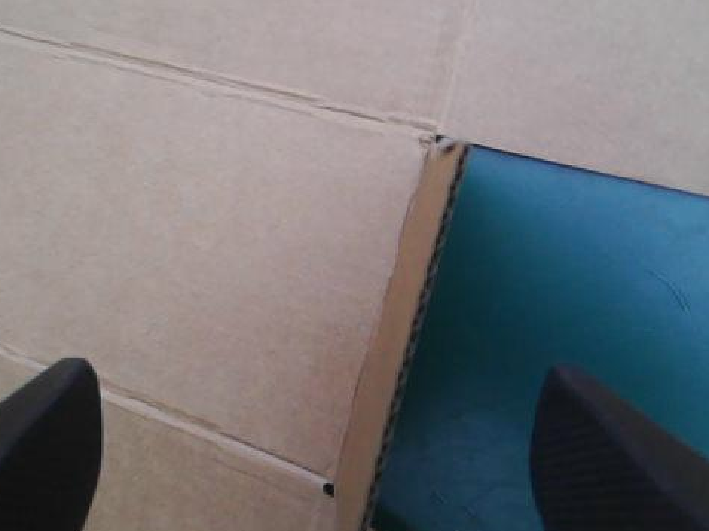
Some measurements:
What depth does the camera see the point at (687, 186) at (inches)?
7.1
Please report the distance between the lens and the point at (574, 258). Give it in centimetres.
18.8
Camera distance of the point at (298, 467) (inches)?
8.2
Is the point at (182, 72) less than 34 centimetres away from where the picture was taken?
Yes.
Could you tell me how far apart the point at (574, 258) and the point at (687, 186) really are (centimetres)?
3.1
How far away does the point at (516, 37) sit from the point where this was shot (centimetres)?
19.1
